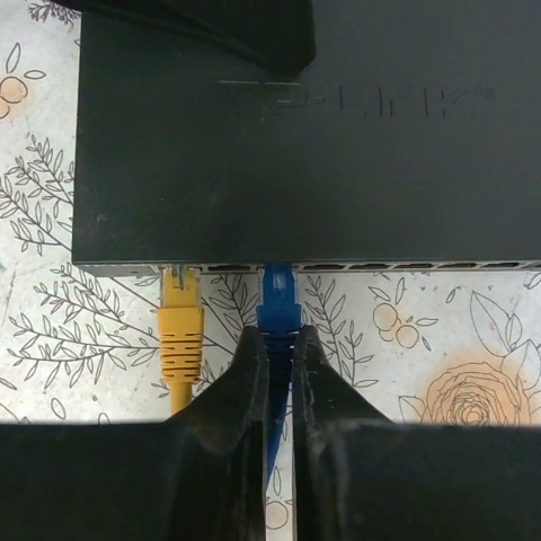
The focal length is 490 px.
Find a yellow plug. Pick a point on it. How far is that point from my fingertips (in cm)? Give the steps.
Where the fingertips would meet: at (281, 336), depth: about 14.9 cm
Yellow plug: at (182, 310), depth: about 13.9 cm
Forward = object depth - fingertip depth = 13.9 - 14.9 = -1.0 cm
Right of the fingertips: about -2.8 cm
Down from the fingertips: about -0.8 cm
Straight-line distance = sqrt(forward^2 + right^2 + down^2) = sqrt((-1.0)^2 + (-2.8)^2 + (-0.8)^2) = 3.1 cm
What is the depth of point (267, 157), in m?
0.141
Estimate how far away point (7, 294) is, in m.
0.160
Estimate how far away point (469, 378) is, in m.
0.174
